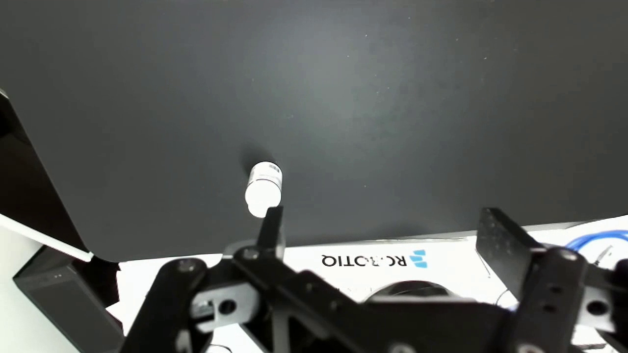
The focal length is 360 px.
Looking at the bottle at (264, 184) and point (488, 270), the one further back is point (488, 270).
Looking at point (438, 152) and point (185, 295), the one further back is point (438, 152).
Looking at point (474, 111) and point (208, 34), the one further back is point (474, 111).
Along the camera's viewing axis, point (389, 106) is 588 millimetres out.
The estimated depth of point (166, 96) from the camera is 563 millimetres.
